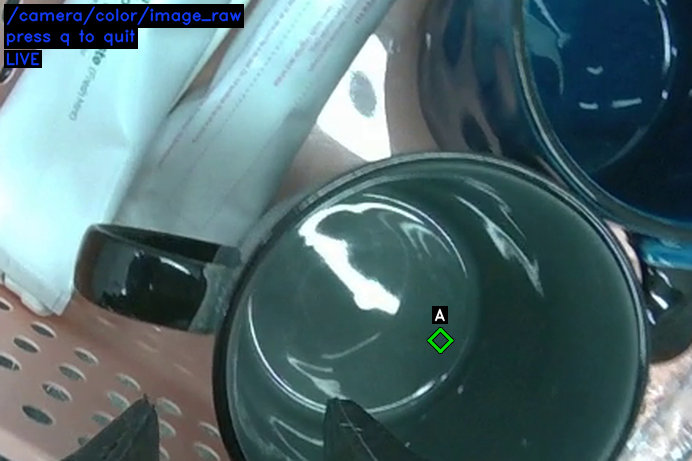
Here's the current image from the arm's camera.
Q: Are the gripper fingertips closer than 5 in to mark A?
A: Yes.
